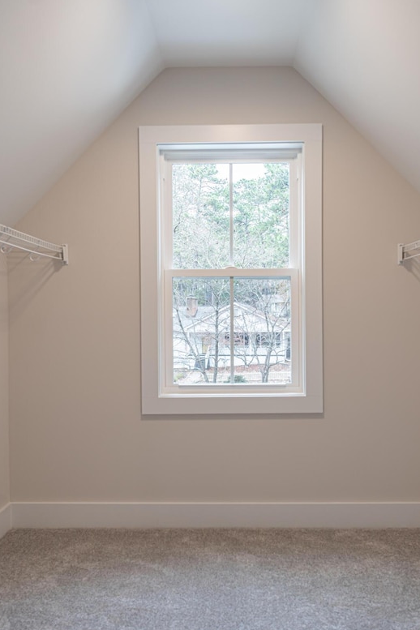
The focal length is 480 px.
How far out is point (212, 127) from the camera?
8.96 ft

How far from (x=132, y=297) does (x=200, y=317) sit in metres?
0.42

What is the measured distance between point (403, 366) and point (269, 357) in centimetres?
76

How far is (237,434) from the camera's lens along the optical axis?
2.73 metres

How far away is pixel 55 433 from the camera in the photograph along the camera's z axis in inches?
109

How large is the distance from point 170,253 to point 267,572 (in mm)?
1775

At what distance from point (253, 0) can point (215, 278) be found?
54.7 inches

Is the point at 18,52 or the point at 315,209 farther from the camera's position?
the point at 315,209

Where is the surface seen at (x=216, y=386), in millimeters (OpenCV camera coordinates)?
(37, 420, 2809)

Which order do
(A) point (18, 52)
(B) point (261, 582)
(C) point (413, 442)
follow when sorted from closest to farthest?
1. (A) point (18, 52)
2. (B) point (261, 582)
3. (C) point (413, 442)

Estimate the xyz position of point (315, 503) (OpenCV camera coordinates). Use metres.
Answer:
(0.60, 1.07, 2.69)

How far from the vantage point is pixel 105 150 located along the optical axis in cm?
276

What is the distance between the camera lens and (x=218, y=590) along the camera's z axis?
2.08 meters

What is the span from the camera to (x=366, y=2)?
72.5 inches

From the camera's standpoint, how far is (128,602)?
78.8 inches

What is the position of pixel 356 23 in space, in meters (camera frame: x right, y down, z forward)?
(0.61, -1.21, 1.98)

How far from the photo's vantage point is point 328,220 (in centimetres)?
271

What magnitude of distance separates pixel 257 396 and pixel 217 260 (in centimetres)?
83

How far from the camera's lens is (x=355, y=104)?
247 cm

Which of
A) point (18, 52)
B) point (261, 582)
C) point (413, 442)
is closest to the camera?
point (18, 52)

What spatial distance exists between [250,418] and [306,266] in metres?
0.93

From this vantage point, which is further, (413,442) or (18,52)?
(413,442)

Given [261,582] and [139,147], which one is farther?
[139,147]
